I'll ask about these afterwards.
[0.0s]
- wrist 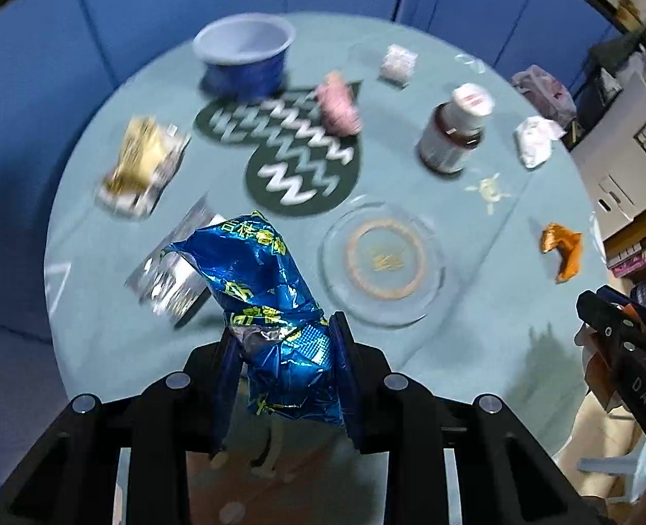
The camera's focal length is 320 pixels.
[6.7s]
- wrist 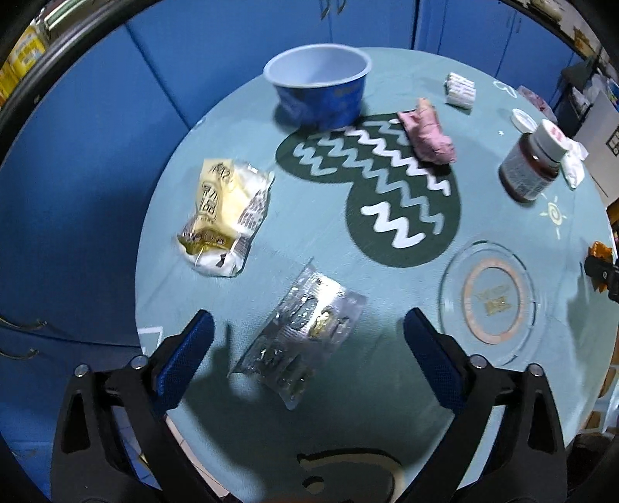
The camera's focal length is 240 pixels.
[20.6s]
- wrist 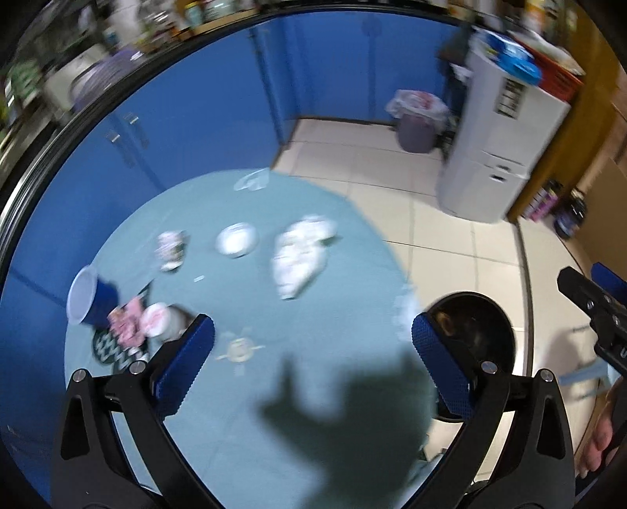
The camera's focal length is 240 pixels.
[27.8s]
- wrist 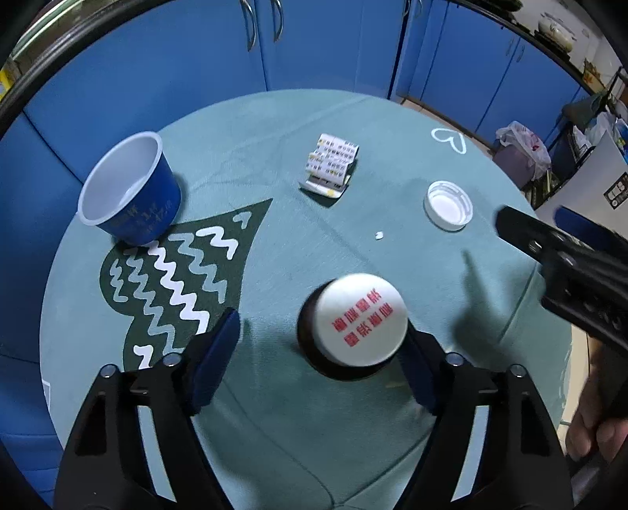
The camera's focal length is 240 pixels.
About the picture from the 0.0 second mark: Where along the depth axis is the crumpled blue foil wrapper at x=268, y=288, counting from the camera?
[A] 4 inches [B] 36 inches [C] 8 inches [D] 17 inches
[A]
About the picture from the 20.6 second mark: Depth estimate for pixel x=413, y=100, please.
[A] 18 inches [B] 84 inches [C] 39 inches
[C]
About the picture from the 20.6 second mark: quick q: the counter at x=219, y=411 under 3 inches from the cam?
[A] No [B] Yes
[A]
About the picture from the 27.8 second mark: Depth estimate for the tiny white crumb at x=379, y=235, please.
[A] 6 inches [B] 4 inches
[A]
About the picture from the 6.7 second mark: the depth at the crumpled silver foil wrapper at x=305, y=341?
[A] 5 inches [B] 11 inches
[A]
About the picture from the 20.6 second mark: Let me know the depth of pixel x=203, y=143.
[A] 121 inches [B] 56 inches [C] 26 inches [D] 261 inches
[C]
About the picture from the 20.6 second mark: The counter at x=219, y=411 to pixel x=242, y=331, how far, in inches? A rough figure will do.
3 inches
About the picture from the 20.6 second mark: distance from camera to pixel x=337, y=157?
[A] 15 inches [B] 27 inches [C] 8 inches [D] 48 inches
[D]
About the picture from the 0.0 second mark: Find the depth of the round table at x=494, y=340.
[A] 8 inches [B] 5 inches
[A]
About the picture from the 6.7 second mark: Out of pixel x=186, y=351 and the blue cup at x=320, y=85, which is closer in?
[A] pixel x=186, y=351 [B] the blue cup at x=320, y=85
[A]
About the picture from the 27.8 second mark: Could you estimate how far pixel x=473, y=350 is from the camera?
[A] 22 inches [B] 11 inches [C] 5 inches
[C]
